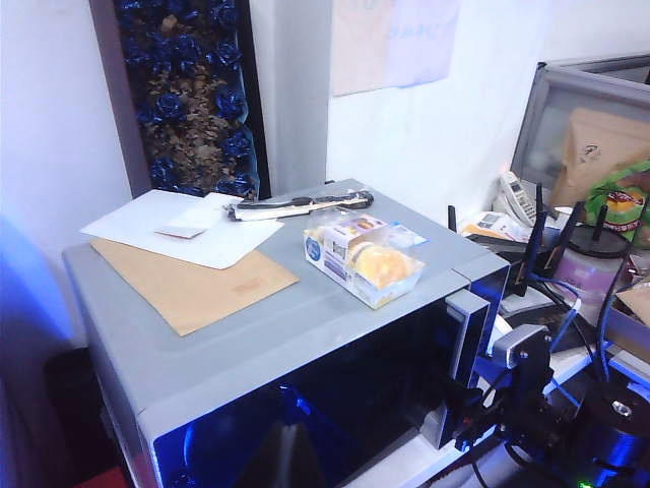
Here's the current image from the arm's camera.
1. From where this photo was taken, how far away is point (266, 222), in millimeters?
628 mm.
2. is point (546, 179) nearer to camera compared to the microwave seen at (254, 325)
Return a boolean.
False
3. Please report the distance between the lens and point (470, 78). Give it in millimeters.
984 mm.
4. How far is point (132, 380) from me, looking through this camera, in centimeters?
38.4 cm.
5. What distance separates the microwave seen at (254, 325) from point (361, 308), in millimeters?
112 mm.
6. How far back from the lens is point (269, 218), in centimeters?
63.7 cm.
